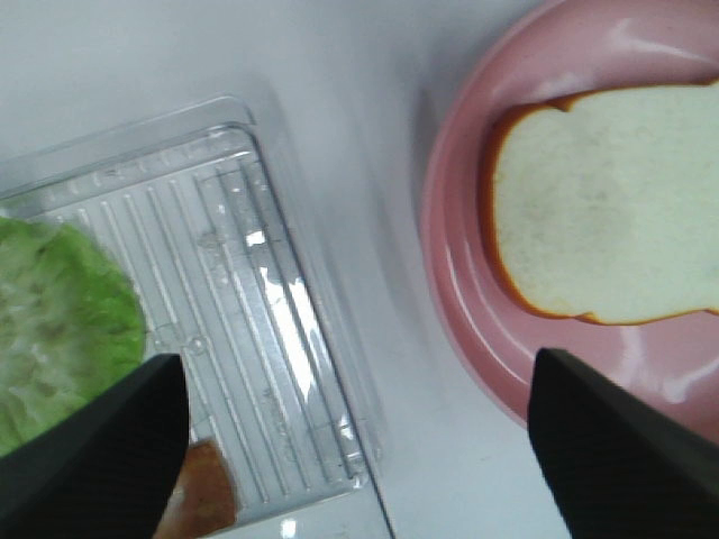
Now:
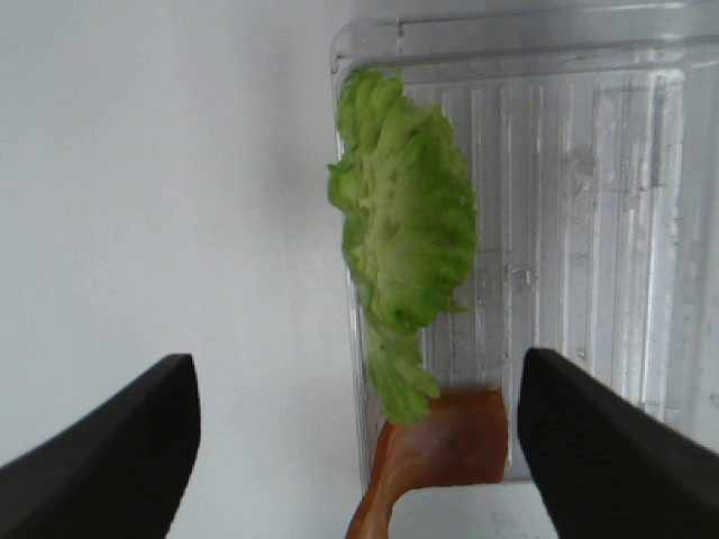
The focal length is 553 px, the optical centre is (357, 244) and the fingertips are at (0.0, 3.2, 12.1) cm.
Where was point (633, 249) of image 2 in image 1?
[274, 297]
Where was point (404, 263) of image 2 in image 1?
[83, 354]
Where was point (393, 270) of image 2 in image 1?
[72, 362]
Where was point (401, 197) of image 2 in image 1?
[58, 302]
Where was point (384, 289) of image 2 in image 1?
[67, 380]
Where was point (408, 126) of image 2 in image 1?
[36, 246]
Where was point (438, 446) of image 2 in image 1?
[178, 505]
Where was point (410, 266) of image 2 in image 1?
[89, 356]
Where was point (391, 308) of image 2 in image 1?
[84, 394]
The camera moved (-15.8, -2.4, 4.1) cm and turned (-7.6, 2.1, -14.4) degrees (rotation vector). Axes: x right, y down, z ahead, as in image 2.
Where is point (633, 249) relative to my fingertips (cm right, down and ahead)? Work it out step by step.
Same point in image 1: (274, 297)
Lens distortion: small
Corrected for the turn = (274, 297) rotated by (7.6, -2.1, 14.4) degrees = (252, 199)
Disparity in x = 252 - 633 = -381 px
Pixels from centre = 252 - 357 = -105 px
Depth = (focal length * move right - pixels from centre * move ahead) / disparity = (553 * (-15.8) - (-105) * 4.1) / (-381) = (-8737.4 - (-430.5)) / (-381) = -8306.9 / (-381) = 21.8 cm
Right of the camera ~ 10.7 cm
Down from the camera ~ 0.2 cm
From the fingertips = (right, down, depth) - fingertips = (10.7, 0.2, 21.8) - (0.0, 3.2, 12.1) = (10.7, -3.0, 9.7) cm
Is that point where the fingertips would close? no
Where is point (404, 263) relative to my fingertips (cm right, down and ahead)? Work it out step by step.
Same point in image 1: (83, 354)
Lens distortion: small
Corrected for the turn = (83, 354) rotated by (7.6, -2.1, 14.4) degrees = (50, 207)
Disparity in x = 50 - 404 = -354 px
Pixels from centre = 50 - 357 = -307 px
Depth = (focal length * move right - pixels from centre * move ahead) / disparity = (553 * (-15.8) - (-307) * 4.1) / (-354) = (-8737.4 - (-1258.7)) / (-354) = -7478.7 / (-354) = 21.1 cm
Right of the camera = (x - centre x) * depth / focal length = (404 - 357) * 21.1 / 553 = 1.8 cm
Down from the camera = (y - centre y) * depth / focal length = (263 - 244) * 21.1 / 553 = 0.7 cm
From the fingertips = (right, down, depth) - fingertips = (1.8, 0.7, 21.1) - (0.0, 3.2, 12.1) = (1.8, -2.5, 9.0) cm
Is that point where the fingertips would close? no
